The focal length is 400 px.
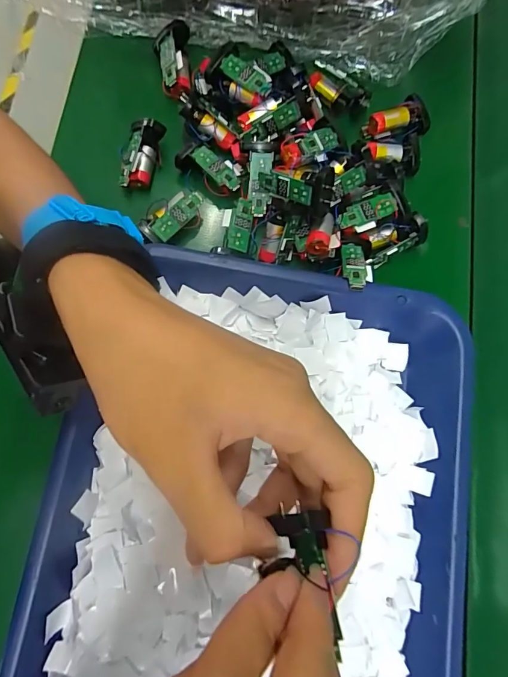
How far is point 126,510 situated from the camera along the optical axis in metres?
0.252

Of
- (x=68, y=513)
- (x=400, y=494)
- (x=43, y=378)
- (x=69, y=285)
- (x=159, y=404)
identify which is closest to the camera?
(x=159, y=404)

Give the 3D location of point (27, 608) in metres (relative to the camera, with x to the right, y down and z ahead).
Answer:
(-0.124, 0.147, 0.220)

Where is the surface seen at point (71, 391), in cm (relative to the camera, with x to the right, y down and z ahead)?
(-9.3, 2.7, 20.2)

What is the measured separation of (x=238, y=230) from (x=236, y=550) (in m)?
0.208

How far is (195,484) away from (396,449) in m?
0.179

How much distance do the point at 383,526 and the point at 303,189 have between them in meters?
0.225

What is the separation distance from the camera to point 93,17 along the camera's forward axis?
12.29 inches

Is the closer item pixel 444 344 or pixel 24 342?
pixel 24 342

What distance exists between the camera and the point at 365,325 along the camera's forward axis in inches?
11.57

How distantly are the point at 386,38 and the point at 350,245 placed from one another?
0.564 feet

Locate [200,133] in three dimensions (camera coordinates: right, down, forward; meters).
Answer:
(-0.042, -0.157, 0.301)

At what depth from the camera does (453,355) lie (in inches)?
10.70

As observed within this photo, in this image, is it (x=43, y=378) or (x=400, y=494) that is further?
(x=400, y=494)

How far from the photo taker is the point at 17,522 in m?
0.277

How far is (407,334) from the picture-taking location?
290mm

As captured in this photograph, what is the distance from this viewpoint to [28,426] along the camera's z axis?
0.288 m

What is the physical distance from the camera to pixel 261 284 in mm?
273

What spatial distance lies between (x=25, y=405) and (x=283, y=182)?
0.241m

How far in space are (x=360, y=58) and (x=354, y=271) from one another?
0.196 meters

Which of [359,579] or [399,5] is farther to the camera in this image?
[399,5]

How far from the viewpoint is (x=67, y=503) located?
23.7cm

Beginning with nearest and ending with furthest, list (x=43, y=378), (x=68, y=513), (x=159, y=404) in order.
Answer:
1. (x=159, y=404)
2. (x=43, y=378)
3. (x=68, y=513)
